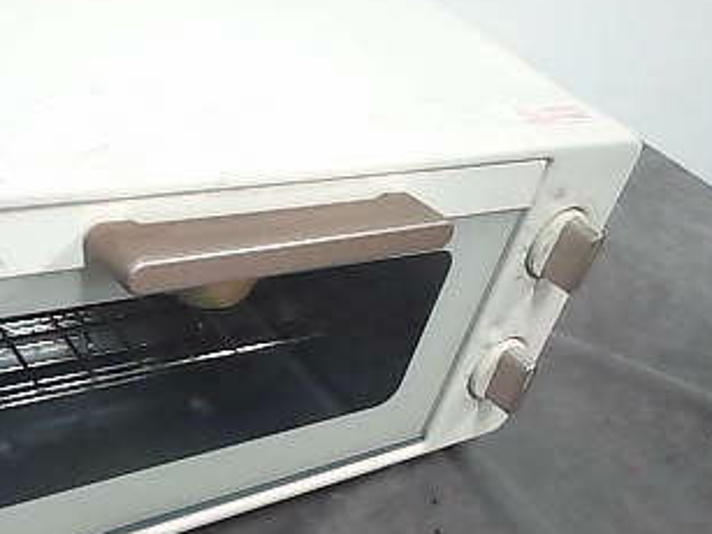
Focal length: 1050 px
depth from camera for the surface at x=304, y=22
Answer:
about 47.6 cm
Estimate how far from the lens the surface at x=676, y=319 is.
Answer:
about 81.0 cm
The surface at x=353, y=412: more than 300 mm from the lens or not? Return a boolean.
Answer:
true
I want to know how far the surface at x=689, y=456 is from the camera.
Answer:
about 65.9 cm
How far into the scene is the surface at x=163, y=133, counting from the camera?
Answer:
about 34.6 cm
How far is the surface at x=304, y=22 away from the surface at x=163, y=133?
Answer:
about 15.1 cm
